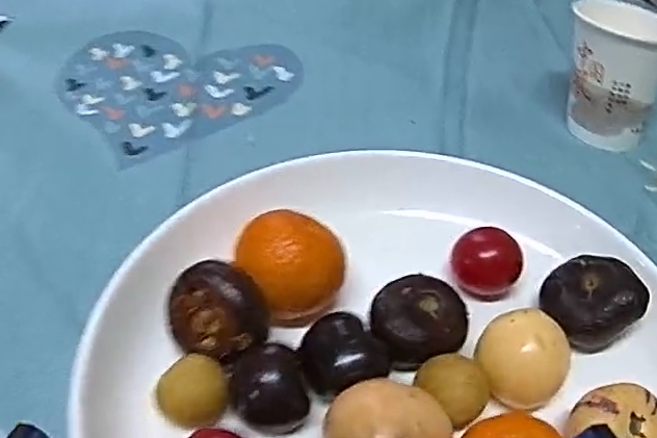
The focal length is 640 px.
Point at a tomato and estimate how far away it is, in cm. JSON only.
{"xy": [484, 260], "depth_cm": 27.3}
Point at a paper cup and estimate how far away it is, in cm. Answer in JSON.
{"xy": [623, 45], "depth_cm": 32.9}
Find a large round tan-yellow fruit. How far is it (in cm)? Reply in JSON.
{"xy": [387, 434], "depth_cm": 20.1}
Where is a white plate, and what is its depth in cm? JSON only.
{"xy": [398, 209], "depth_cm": 30.9}
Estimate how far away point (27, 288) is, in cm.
28.3
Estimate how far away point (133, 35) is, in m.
0.449
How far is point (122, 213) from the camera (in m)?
0.323
